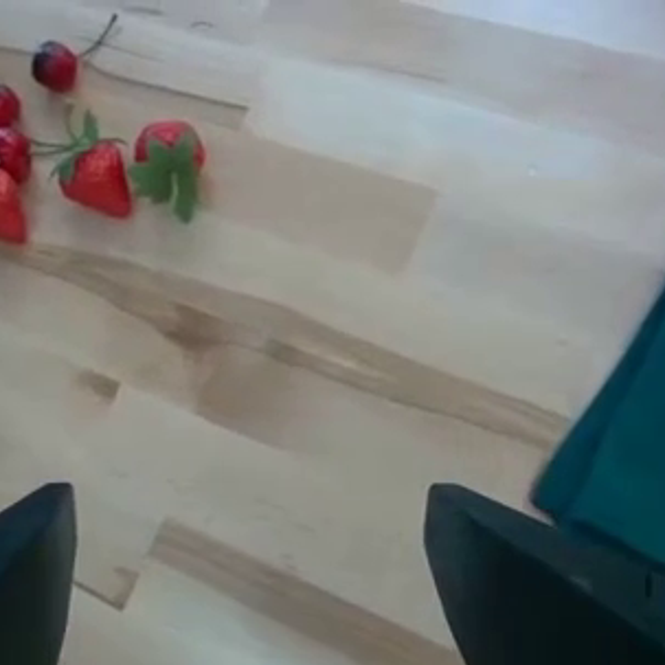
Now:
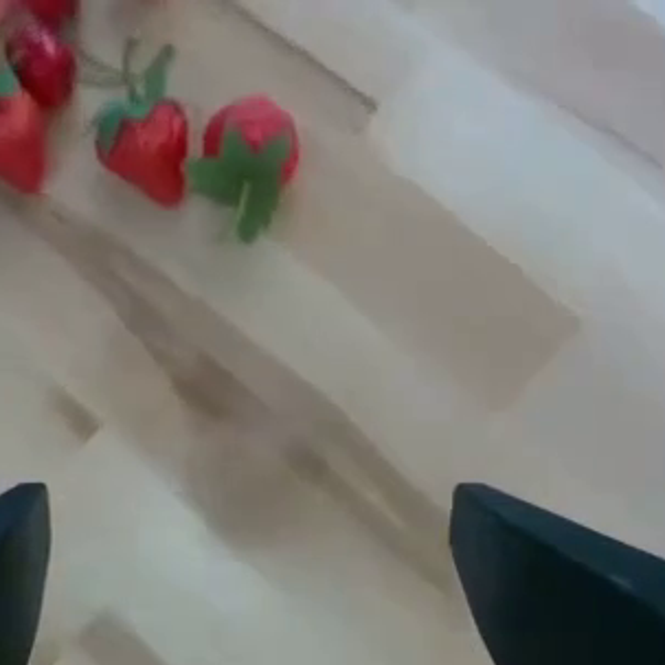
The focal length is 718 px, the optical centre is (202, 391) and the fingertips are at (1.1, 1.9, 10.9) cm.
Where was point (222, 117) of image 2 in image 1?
[143, 134]
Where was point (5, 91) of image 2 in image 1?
out of view
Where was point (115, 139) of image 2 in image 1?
[73, 172]
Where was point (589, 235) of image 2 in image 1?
[420, 137]
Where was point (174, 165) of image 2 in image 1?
[120, 180]
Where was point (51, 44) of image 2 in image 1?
[9, 136]
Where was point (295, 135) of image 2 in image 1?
[196, 134]
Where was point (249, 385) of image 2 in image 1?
[219, 315]
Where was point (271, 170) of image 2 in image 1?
[187, 158]
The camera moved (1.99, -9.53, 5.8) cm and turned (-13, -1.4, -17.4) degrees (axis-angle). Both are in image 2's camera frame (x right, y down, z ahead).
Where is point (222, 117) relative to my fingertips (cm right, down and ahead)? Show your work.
Same point in image 1: (143, 134)
Lens distortion: small
Corrected for the turn = (143, 134) rotated by (13, 1.4, 17.4) degrees = (270, -71)
Disparity in y = -71 - 117 = -188 px
Pixels from centre = -71 - 391 = -462 px
Depth = (focal length · move down - pixels from centre · move ahead) / disparity = (718 · (-9.53) - (-462) · 5.8) / (-188) = (-6842.54 - (-2679.6)) / (-188) = -4162.94 / (-188) = 22.1 cm
Right of the camera = (x - centre x) · depth / focal length = (222 - 202) · 22.1 / 718 = 0.6 cm
Down from the camera = (y - centre y) · depth / focal length = (117 - 391) · 22.1 / 718 = -8.4 cm
Offset = (right, down, depth) - fingertips = (0.6, -8.4, 22.1) - (1.1, 1.9, 10.9) = (-0.5, -10.3, 11.2) cm
Between the fingers? no
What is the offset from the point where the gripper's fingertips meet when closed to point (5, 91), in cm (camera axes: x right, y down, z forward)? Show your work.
Same point in image 1: out of view, so can't triangulate
Depth by eye ≈ 23.1 cm
Right of the camera = (x - centre x) · depth / focal length = (5 - 202) · 23.1 / 718 = -6.3 cm
Down from the camera = (y - centre y) · depth / focal length = (91 - 391) · 23.1 / 718 = -9.7 cm
Offset = (right, down, depth) - fingertips = (-6.3, -9.7, 23.1) - (1.1, 1.9, 10.9) = (-7.4, -11.6, 12.2) cm
Between the fingers? no
